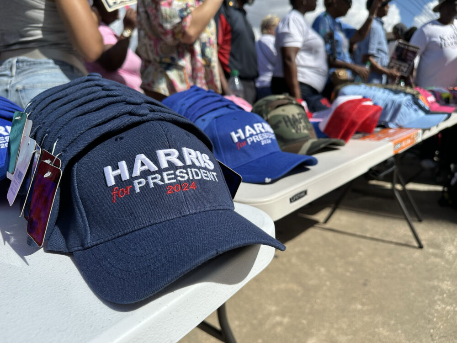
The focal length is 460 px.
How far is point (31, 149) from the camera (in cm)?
61.1
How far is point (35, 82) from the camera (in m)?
0.864
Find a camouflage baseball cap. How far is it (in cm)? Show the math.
Location: (291, 125)
Edges: (261, 99), (321, 148)
Apparent size = √((321 - 261)² + (148 - 99)²) = 77 px
Physical size ≈ 18.9 cm
Depth = focal length × physical size / apparent size = 460 × 18.9 / 77 = 112.9 cm
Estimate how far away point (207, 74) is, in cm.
122.2
